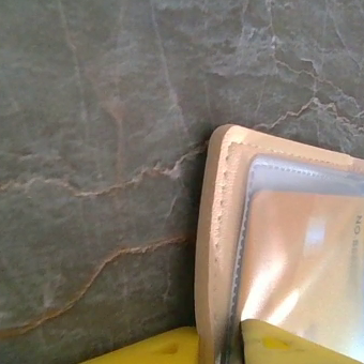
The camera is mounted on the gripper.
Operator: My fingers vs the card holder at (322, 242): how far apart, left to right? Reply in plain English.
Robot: I'd say 1.2 in to the right.
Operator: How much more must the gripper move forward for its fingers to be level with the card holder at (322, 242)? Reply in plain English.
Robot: That'd be 1.3 in.
